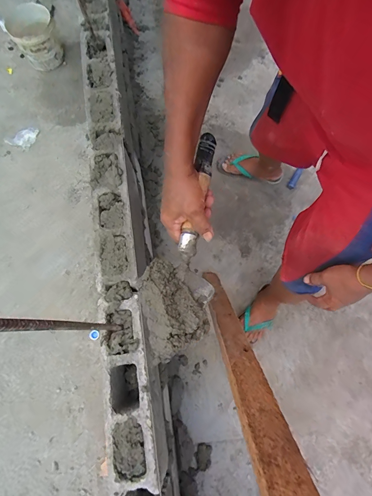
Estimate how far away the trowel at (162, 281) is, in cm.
50.1
